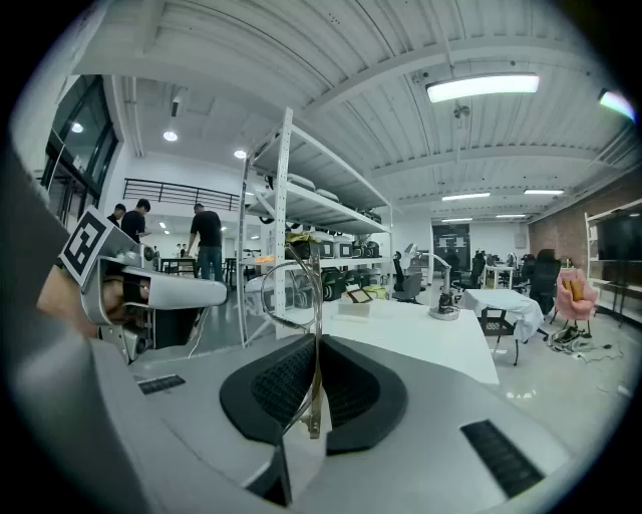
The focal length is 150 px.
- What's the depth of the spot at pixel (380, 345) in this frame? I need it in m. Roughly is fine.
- 0.4m
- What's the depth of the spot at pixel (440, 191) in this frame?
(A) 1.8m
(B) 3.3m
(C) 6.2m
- B
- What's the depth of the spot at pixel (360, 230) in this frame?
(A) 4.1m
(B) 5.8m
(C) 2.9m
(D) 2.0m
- D
